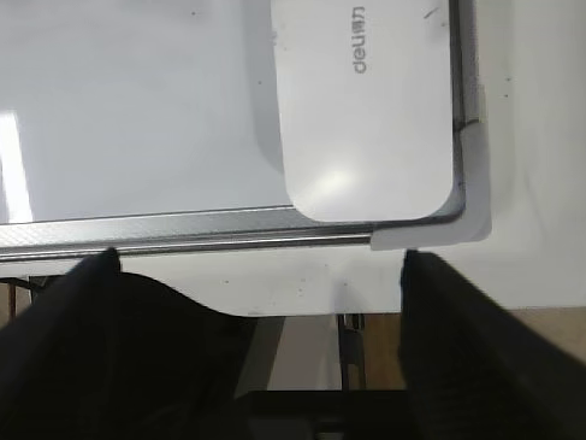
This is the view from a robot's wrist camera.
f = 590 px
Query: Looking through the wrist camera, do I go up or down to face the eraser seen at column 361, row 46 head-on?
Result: up
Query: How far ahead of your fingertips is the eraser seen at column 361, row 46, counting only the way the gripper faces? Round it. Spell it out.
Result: ten centimetres
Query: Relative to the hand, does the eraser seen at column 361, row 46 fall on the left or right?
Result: right
